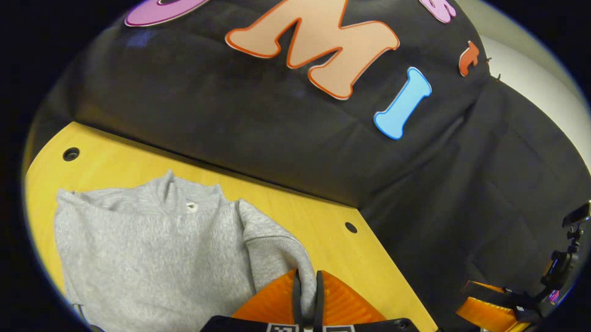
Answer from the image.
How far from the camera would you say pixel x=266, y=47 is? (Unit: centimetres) ~31.3 centimetres
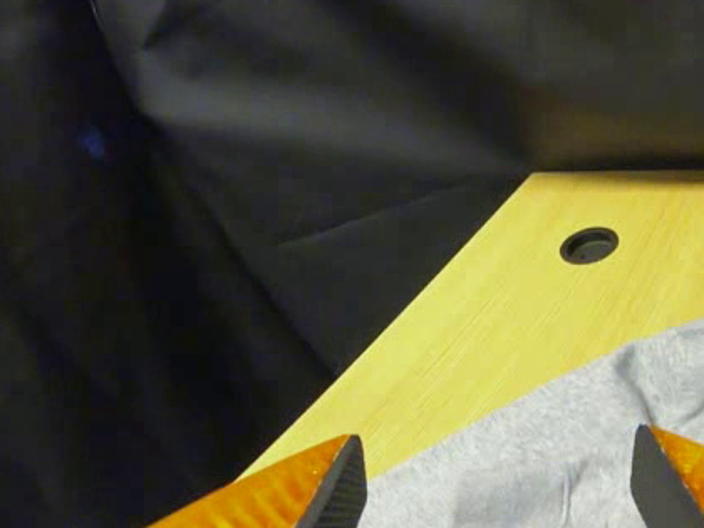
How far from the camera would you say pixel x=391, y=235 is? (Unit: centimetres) ~64.1 centimetres
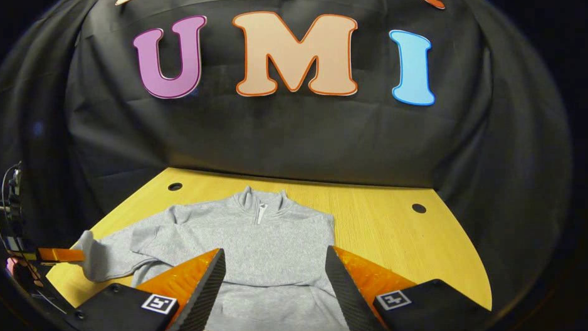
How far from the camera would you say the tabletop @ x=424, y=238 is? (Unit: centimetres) ~43.8 centimetres
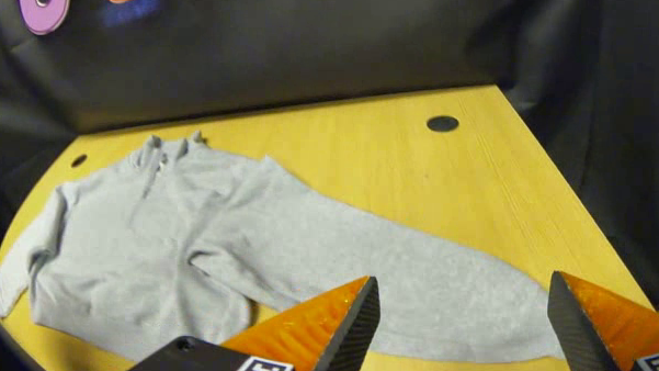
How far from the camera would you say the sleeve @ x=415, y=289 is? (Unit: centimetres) ~33.4 centimetres
